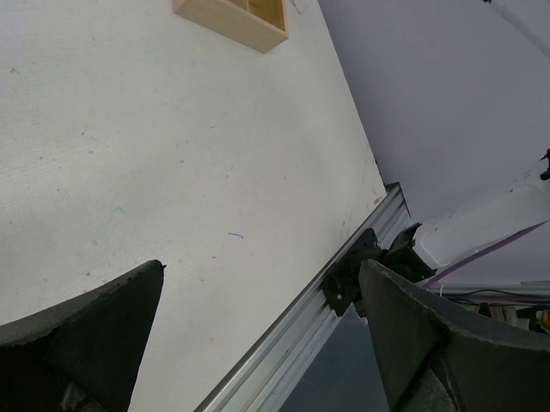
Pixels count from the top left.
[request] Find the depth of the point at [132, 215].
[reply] roughly 13.5 in
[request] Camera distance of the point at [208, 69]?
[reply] roughly 17.5 in
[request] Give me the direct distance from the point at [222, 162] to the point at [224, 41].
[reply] roughly 7.1 in
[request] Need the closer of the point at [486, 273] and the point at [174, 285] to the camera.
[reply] the point at [174, 285]
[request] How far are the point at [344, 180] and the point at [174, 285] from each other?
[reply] roughly 15.6 in
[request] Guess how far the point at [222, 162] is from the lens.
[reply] roughly 17.3 in
